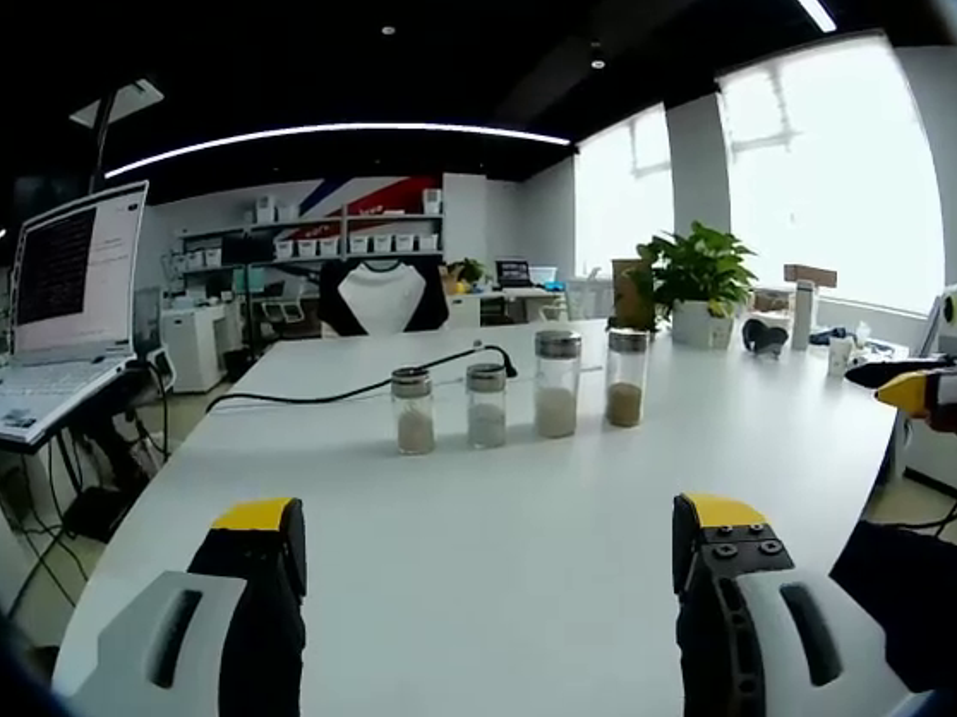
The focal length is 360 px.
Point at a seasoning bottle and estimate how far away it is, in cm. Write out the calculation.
Pixel: (486, 379)
Edge pixels: (486, 364), (486, 446)
Span in the image = 446 - 364 = 82 px
Physical span: about 9.4 cm
Distance = focal length * physical span / span in the image = 360 * 9.4 / 82 = 41.3 cm
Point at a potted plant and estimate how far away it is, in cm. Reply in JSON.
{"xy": [704, 278], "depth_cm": 87.5}
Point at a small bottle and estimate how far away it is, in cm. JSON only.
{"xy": [626, 362], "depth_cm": 42.4}
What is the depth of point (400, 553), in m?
0.23
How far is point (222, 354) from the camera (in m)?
2.88
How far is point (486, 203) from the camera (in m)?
5.12
